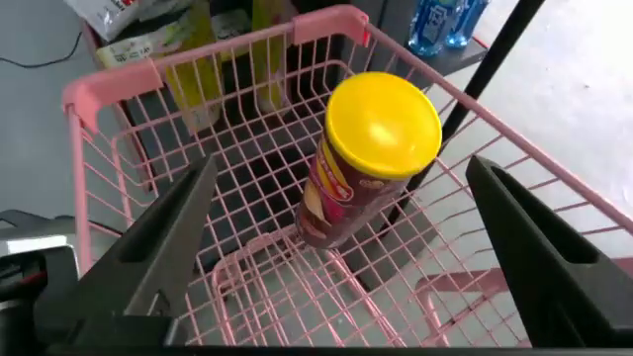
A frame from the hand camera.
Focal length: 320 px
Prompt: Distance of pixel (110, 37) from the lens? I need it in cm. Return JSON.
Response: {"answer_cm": 59.8}

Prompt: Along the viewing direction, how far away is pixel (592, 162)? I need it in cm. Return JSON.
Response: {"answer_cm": 121.3}

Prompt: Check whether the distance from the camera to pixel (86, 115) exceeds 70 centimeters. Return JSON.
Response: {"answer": false}

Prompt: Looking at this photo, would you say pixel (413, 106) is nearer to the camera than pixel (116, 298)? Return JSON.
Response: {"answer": false}

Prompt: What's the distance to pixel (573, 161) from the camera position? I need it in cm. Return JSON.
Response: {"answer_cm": 121.8}

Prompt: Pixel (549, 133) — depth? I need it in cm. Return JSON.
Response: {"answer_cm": 128.1}

